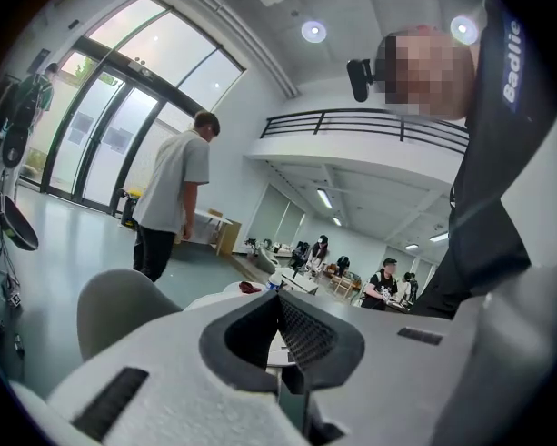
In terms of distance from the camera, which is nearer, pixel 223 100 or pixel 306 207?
pixel 223 100

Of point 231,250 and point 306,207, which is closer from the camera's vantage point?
point 231,250

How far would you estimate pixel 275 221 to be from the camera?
4.942 m

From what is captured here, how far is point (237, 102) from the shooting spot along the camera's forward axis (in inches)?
95.36

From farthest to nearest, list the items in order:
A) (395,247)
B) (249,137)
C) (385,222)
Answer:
1. (395,247)
2. (385,222)
3. (249,137)

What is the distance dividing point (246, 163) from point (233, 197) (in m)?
0.917

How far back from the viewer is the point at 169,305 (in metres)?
0.368

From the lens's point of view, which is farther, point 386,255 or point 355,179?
point 386,255

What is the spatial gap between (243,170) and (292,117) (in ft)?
5.788

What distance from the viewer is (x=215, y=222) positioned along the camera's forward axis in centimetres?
284.6

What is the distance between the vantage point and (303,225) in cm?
616.4

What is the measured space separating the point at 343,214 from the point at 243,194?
3329 millimetres

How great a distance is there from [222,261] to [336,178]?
9.651ft

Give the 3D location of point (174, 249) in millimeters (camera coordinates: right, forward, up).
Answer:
(-1690, 1908, -437)

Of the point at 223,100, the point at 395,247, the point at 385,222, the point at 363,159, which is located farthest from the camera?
the point at 395,247

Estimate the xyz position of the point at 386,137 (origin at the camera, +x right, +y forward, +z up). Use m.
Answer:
(1.669, 1.605, 1.313)

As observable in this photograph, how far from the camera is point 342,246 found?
17.598ft

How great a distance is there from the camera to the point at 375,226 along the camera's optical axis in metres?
4.242

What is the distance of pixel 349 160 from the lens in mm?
1713

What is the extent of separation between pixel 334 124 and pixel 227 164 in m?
2.355

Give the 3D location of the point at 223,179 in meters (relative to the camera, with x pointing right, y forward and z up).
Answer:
(-1.225, 2.901, 0.977)

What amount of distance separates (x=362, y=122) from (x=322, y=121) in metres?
0.785

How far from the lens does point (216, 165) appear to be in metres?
2.660
